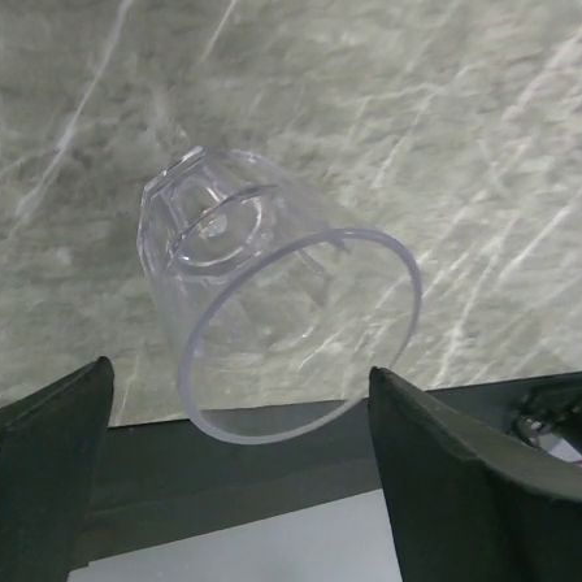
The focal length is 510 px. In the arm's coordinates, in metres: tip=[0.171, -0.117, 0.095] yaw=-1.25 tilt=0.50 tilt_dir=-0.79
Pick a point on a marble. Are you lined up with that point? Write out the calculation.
Marble: at (499, 133)
Spot straight below the gripper: (153, 236)
Offset right in the picture ≈ 0.185 m
Offset up in the picture ≈ 0.020 m
Picture right, in the arm's axes = (cos(yaw), sin(yaw)) = (cos(-1.25), sin(-1.25)) = (0.315, -0.949)
Picture up, in the arm's axes = (-sin(yaw), cos(yaw)) = (0.949, 0.315)
Move = offset right × picture right + offset up × picture up = 0.185 × (0.315, -0.949) + 0.020 × (0.949, 0.315) = (0.077, -0.169) m
Goal = tip + move = (0.171, -0.117) + (0.077, -0.169) = (0.248, -0.286) m
Distance to move = √(0.077² + (-0.169)²) = 0.186 m
Lined up (within 0.02 m)? 0.186 ≥ 0.02, so no
